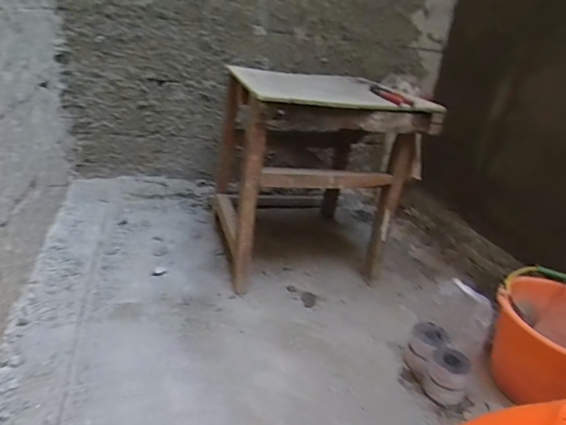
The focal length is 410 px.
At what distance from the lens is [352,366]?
95.7 cm

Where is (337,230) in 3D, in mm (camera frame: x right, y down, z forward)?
(227, 74, 1723)

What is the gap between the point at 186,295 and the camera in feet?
3.742

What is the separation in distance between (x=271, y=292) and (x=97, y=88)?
927 mm

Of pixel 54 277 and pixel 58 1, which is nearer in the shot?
pixel 54 277

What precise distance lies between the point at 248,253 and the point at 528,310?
0.761m

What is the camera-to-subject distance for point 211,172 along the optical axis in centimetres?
166.9

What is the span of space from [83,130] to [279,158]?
29.92 inches

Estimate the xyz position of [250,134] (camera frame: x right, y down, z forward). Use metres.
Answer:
(-0.080, -0.192, 1.014)

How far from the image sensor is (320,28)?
1543mm

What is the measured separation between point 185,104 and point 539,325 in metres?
1.325

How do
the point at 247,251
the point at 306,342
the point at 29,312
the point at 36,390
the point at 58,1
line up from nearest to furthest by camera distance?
the point at 36,390
the point at 29,312
the point at 306,342
the point at 247,251
the point at 58,1

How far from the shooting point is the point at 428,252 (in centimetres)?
157.5

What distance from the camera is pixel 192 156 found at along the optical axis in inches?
64.04

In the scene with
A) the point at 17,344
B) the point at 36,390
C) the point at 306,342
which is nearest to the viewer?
the point at 36,390

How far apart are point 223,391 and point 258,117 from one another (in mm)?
613

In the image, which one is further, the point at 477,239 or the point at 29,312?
the point at 477,239

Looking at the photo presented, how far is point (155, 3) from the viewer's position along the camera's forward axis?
4.481 ft

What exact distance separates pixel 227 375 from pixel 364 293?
51.2 centimetres

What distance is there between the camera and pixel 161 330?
1.007 metres

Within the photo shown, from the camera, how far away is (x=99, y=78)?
55.75 inches

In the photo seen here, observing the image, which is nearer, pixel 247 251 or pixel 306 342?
pixel 306 342

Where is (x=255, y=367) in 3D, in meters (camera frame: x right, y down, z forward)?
(-0.063, 0.355, 0.947)
